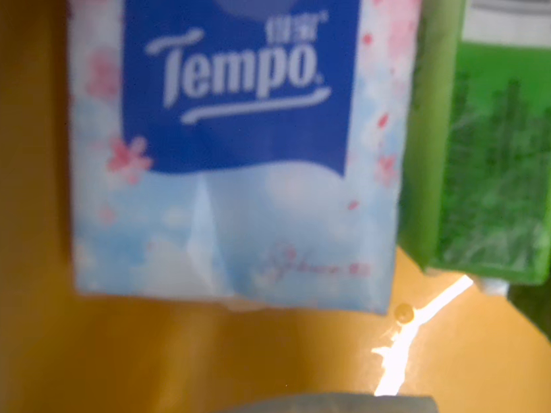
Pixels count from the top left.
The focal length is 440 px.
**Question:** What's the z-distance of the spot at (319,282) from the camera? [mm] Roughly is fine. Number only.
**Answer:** 64

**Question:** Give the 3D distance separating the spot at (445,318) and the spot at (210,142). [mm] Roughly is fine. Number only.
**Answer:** 94

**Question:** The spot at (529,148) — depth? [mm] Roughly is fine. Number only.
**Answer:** 60

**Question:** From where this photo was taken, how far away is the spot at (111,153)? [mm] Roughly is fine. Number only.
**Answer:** 62

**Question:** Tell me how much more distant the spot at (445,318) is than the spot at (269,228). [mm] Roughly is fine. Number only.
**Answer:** 61

